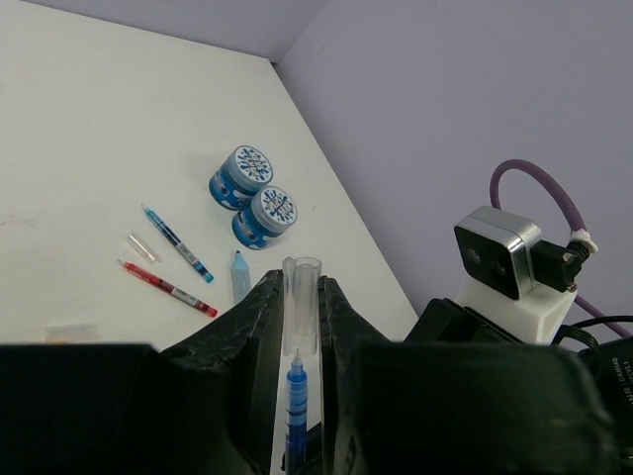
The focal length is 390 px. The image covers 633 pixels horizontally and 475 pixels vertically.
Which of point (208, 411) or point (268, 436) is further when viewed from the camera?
point (268, 436)

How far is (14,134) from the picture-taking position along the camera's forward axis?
40.3 cm

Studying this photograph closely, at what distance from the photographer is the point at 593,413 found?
0.102 feet

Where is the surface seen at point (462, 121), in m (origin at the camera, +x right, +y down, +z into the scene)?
(0.254, -0.209, 0.673)

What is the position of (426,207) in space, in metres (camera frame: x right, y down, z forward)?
(0.211, -0.065, 0.742)

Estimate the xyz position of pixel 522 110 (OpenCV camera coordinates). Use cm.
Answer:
(33.0, -20.9, 61.6)

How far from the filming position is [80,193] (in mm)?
420

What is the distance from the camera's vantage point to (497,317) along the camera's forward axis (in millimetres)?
216

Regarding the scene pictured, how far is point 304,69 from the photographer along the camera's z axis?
0.841m

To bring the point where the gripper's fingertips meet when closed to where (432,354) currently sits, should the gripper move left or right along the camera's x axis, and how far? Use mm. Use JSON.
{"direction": "right", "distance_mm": 16}

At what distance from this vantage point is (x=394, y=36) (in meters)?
0.712

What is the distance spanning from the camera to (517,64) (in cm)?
60.7

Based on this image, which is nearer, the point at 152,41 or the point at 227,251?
the point at 227,251

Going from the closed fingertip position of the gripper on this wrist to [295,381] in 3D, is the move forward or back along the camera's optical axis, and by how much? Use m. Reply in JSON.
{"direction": "forward", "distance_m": 0.019}

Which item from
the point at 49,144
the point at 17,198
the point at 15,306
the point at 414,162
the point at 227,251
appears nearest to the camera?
the point at 15,306

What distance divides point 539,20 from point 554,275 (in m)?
0.564

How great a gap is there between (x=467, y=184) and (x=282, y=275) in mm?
624

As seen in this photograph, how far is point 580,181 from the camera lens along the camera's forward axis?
1.937 ft

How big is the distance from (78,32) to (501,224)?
60.2cm

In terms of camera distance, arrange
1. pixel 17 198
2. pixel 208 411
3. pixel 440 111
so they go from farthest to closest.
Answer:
pixel 440 111 > pixel 17 198 > pixel 208 411

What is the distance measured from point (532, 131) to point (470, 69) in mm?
146

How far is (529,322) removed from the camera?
7.85 inches

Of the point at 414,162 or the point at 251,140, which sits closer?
the point at 251,140

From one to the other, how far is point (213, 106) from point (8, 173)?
33.4cm

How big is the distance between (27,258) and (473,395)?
429 mm

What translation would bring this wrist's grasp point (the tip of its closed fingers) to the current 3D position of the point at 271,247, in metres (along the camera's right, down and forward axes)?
(-0.060, -0.007, 0.424)

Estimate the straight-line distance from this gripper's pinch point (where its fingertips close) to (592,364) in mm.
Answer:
186
